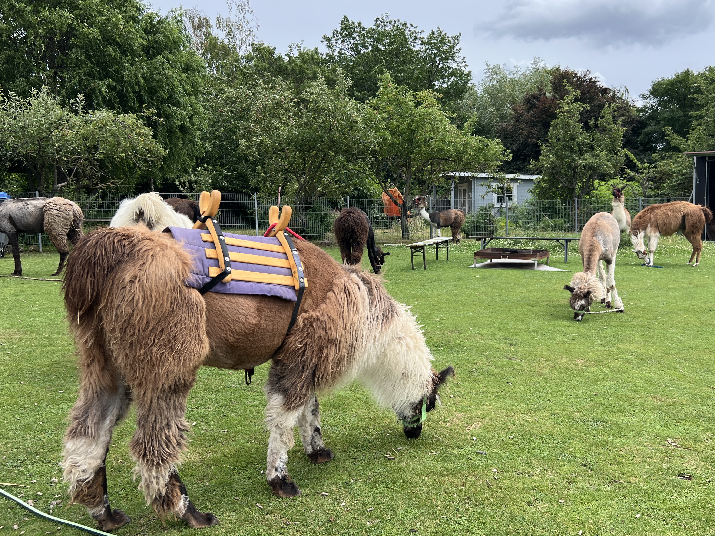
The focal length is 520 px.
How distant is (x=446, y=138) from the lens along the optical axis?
70.3 ft

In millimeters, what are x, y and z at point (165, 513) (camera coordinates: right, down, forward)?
(-951, 1221, 2701)

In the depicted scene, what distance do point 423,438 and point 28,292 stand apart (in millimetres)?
9057

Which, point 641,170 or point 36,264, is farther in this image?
point 641,170

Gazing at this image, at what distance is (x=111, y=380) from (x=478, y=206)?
95.8 ft

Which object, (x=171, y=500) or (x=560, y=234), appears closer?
(x=171, y=500)

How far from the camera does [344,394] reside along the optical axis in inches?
195

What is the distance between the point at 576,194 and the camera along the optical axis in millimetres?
24853

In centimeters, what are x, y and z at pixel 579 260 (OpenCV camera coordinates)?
(651, -22, 1504)

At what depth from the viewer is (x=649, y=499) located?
2.96 metres

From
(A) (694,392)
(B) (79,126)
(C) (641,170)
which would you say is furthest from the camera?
(C) (641,170)

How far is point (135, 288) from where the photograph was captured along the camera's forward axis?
2.54m

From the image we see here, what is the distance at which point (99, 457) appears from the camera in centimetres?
271

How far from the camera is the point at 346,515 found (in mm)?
2948

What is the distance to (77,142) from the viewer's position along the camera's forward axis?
17052mm

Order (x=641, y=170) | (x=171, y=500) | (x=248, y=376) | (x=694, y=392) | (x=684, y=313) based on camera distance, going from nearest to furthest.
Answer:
1. (x=171, y=500)
2. (x=248, y=376)
3. (x=694, y=392)
4. (x=684, y=313)
5. (x=641, y=170)

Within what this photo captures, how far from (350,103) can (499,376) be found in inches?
664

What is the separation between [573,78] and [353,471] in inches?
1475

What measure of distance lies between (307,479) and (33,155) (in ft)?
57.8

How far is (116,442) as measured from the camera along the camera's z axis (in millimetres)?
3966

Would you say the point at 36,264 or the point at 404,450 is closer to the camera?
the point at 404,450

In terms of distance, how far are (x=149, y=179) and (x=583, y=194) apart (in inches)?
830

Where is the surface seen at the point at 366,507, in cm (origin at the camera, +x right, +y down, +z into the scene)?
(6, 136, 302)
